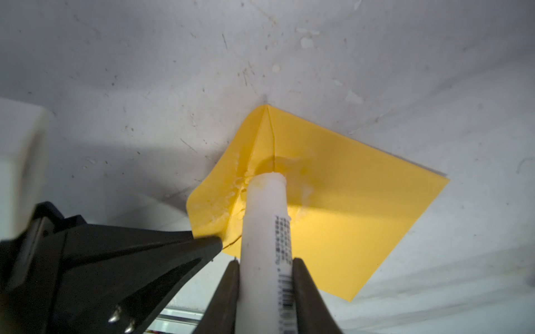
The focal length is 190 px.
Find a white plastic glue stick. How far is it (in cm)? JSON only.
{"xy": [266, 305], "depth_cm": 6.8}
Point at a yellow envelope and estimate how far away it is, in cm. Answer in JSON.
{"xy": [359, 194], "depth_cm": 11.8}
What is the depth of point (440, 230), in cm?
12.0
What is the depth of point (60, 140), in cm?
13.0
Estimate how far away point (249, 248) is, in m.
0.086
